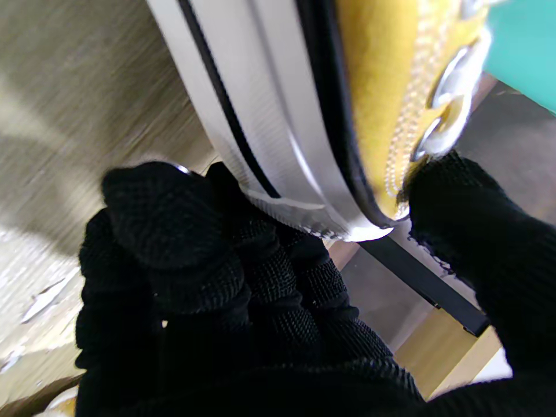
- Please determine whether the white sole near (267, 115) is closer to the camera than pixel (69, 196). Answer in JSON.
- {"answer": true}
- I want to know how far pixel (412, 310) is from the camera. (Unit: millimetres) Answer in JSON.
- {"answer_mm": 421}
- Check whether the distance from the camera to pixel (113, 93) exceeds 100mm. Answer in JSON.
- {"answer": false}
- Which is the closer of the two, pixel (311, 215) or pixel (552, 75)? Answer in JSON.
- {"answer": "pixel (311, 215)"}
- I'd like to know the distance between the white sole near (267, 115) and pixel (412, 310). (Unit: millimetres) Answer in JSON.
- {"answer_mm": 435}
